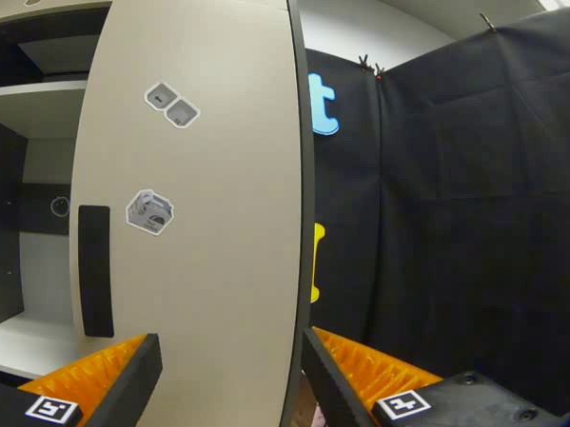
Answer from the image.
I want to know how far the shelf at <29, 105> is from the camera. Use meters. 0.296
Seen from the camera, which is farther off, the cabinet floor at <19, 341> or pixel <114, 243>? cabinet floor at <19, 341>
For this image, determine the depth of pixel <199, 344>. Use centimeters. 28.8
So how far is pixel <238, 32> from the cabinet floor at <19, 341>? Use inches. 25.0
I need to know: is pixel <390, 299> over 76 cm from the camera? yep
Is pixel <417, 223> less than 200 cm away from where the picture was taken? yep
